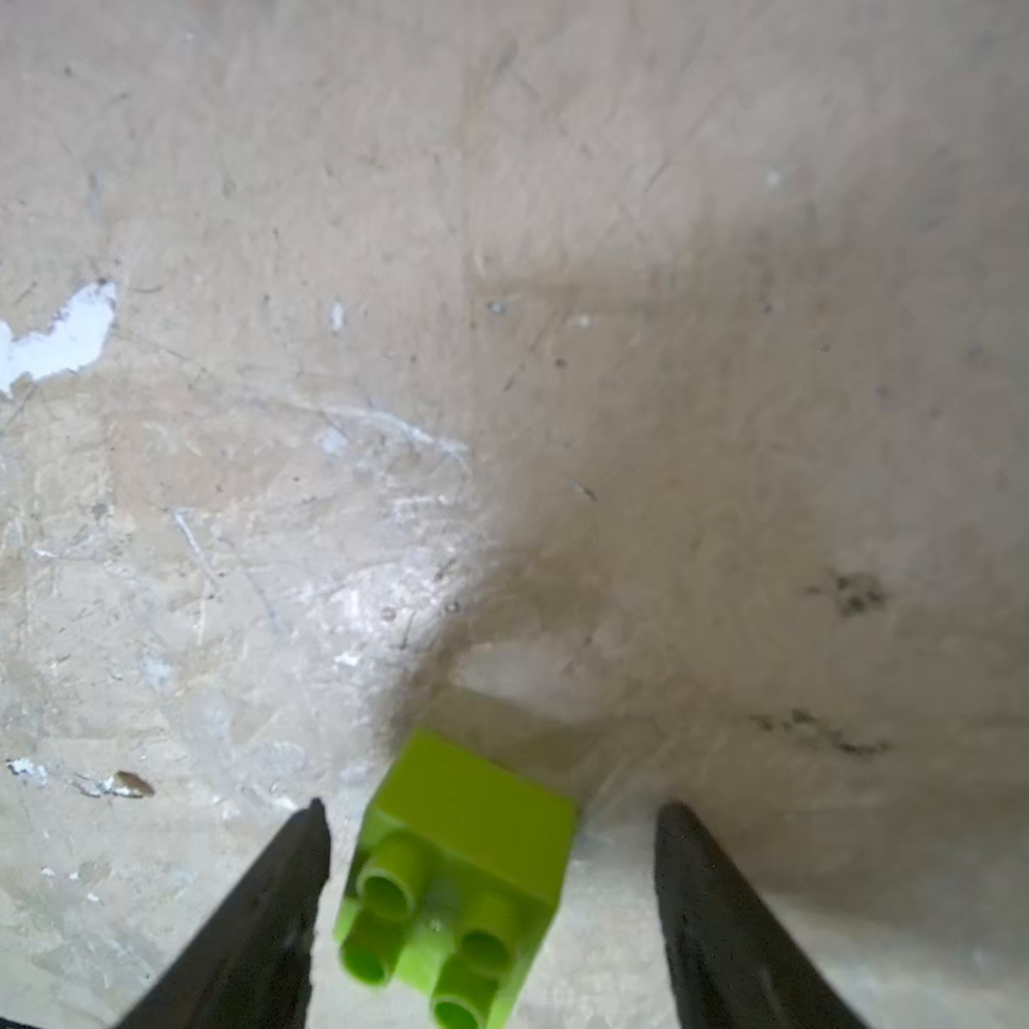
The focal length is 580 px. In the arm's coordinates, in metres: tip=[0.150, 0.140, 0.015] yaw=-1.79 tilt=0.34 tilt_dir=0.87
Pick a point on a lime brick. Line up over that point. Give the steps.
Lime brick: at (456, 881)
Going straight down, the gripper lands at: (488, 841)
Offset right in the picture ≈ -0.003 m
Offset up in the picture ≈ 0.000 m
Picture right, in the arm's axes = (cos(yaw), sin(yaw)) = (cos(-1.79), sin(-1.79)) = (-0.217, -0.976)
Picture up, in the arm's axes = (-sin(yaw), cos(yaw)) = (0.976, -0.217)
Move = offset right × picture right + offset up × picture up = -0.003 × (-0.217, -0.976) + 0.000 × (0.976, -0.217) = (0.001, 0.003) m
New position = tip + move = (0.150, 0.140) + (0.001, 0.003) = (0.151, 0.143) m
Distance to move = √(0.001² + 0.003²) = 0.003 m
Lined up before the move (within 0.02 m)? 0.003 < 0.02, so yes
